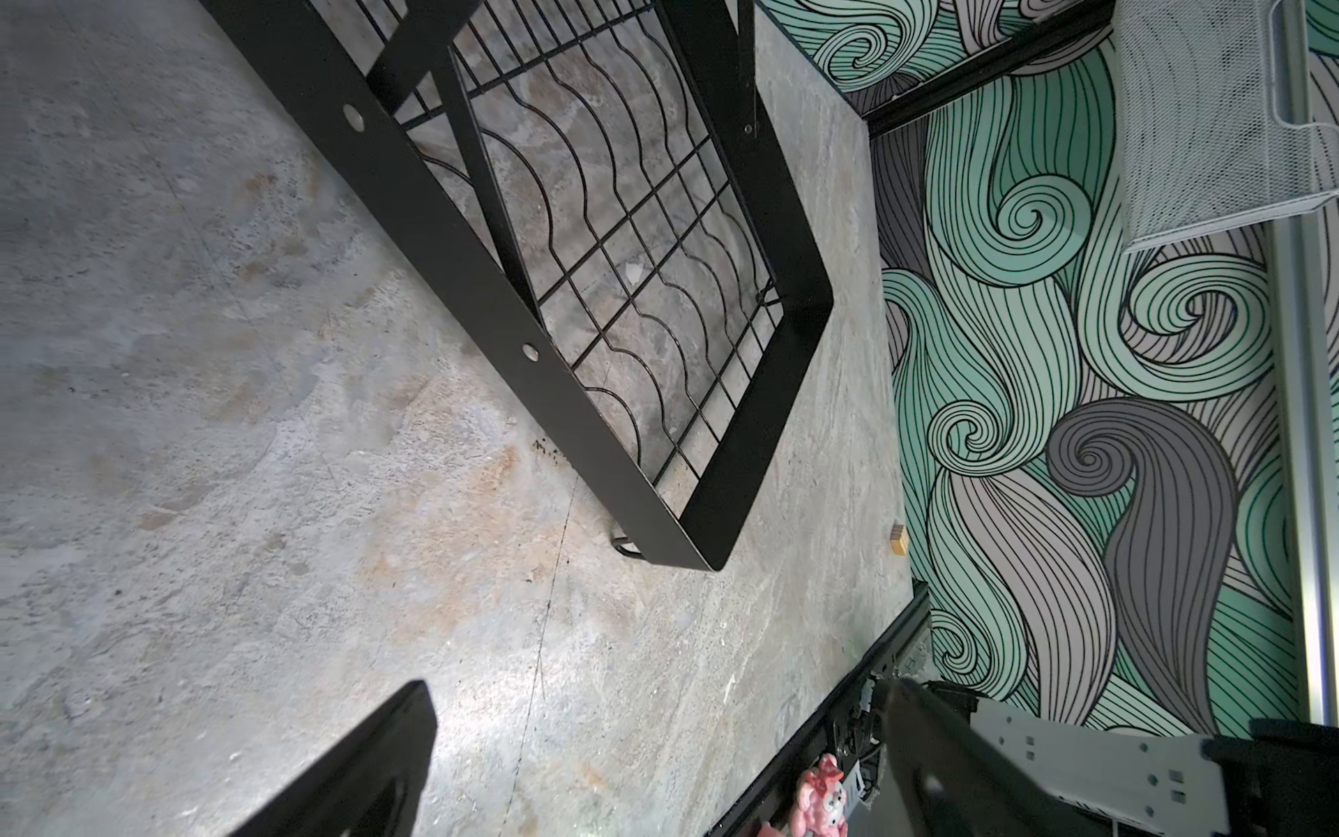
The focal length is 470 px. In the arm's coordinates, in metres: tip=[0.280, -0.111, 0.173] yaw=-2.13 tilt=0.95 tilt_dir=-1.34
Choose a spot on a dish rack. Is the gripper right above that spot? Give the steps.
Dish rack: at (441, 236)
Where the gripper would land: (396, 595)
Offset right in the picture ≈ -0.011 m (measured in the arm's xy plane; from this camera angle, the point appears right of the landing spot)
Offset up in the picture ≈ 0.132 m
Picture right, in the arm's axes = (cos(yaw), sin(yaw)) = (cos(-2.13), sin(-2.13)) = (-0.531, -0.848)
Picture up, in the arm's axes = (-sin(yaw), cos(yaw)) = (0.848, -0.531)
Move = offset right × picture right + offset up × picture up = -0.011 × (-0.531, -0.848) + 0.132 × (0.848, -0.531) = (0.118, -0.061) m
Goal = tip + move = (0.280, -0.111) + (0.118, -0.061) = (0.398, -0.172) m
Distance to move = √(0.118² + (-0.061)²) = 0.133 m
Lined up (within 0.02 m)? 0.133 ≥ 0.02, so no
